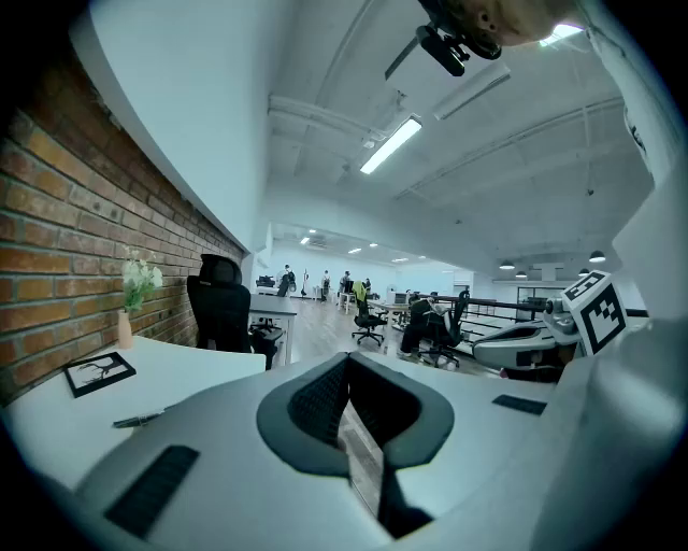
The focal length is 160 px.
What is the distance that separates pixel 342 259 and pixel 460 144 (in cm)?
402.5

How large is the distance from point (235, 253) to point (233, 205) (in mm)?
987

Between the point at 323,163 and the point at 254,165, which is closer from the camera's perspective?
the point at 254,165

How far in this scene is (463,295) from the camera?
2.201 metres

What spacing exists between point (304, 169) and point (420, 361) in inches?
157.68

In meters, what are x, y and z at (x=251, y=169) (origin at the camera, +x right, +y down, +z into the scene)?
(-1.024, -1.137, 1.438)

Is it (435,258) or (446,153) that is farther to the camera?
(435,258)

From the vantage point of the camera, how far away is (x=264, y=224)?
266.4cm

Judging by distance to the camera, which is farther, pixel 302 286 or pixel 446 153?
pixel 302 286

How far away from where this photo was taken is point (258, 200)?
2.317 metres

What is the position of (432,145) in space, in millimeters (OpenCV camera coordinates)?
(1372, -2023, 1981)

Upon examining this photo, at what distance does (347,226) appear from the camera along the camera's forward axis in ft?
10.602

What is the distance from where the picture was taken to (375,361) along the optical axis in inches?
3.43

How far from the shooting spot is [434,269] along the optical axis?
4753 millimetres

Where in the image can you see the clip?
[139, 419]

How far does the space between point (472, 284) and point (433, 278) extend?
4.422 ft

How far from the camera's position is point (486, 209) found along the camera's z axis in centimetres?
327.0

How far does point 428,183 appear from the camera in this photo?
291.8 cm
